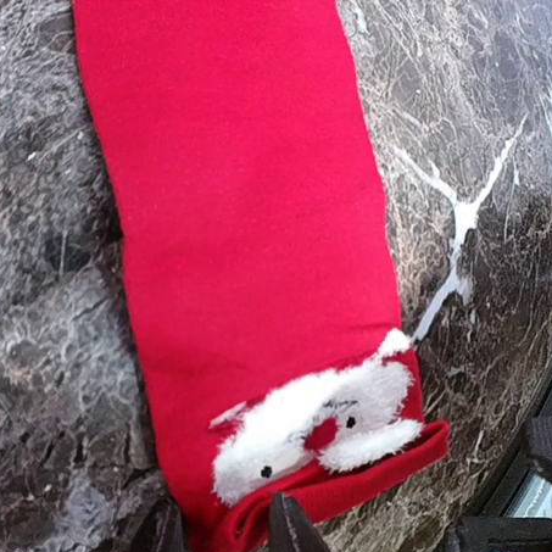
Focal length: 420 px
(1) Given the gripper's current pointing direction, how far ahead of the fingertips is the red fabric sock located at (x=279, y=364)?
Options: 2.1 cm | 8.7 cm | 4.3 cm
Solution: 2.1 cm
(2) Right or left: which way to slide the gripper toward the red fabric sock?
Options: left | right
Solution: right
(3) How much higher or lower than the tool line is the red fabric sock, as seen by the wrist camera?
Options: 2.9 cm down | 2.9 cm up
Solution: 2.9 cm up
